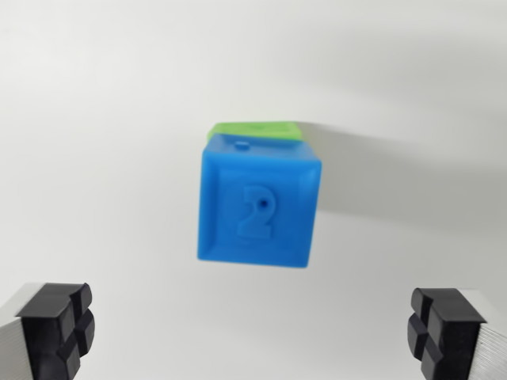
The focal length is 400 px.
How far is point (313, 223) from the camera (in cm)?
18.4
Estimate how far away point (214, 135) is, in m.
0.22
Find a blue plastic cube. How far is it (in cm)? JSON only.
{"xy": [259, 181], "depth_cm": 17.9}
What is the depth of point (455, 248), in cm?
29.5
